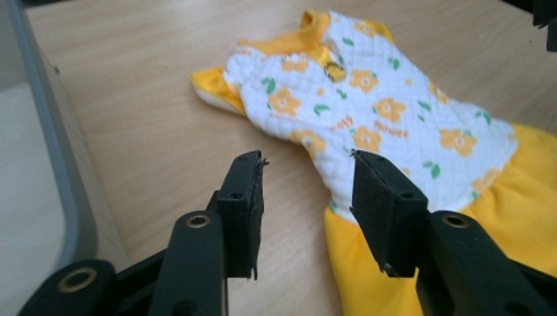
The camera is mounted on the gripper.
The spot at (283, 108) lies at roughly 9.5 in from the camera.
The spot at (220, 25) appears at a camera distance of 13.5 in.
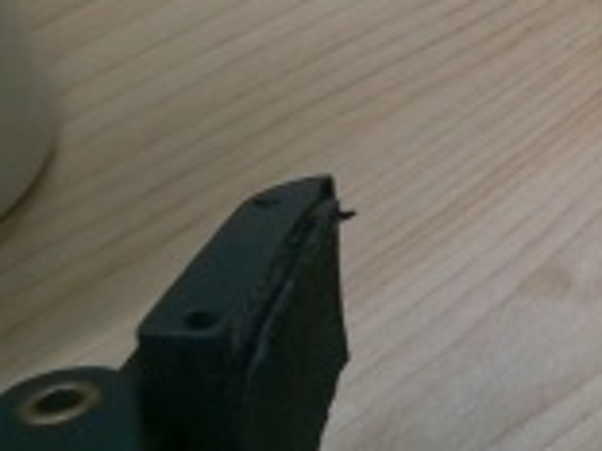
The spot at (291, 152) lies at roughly 6.8 in from the camera.
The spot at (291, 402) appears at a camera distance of 3.4 in.
